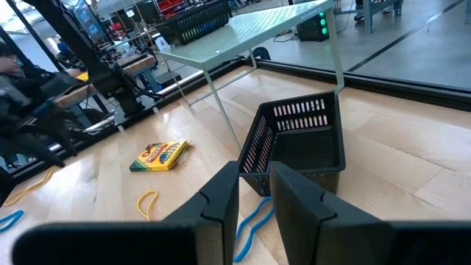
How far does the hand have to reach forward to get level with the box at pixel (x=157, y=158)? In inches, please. ~11.7 in
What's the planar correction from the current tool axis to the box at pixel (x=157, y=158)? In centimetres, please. Left: 15.2 cm / down: 14.5 cm
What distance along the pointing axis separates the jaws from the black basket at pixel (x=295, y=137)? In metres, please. ~0.238 m
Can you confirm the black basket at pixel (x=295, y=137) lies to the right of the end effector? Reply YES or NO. YES
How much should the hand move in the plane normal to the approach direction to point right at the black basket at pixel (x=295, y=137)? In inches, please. Right: 3.2 in / down: 3.1 in
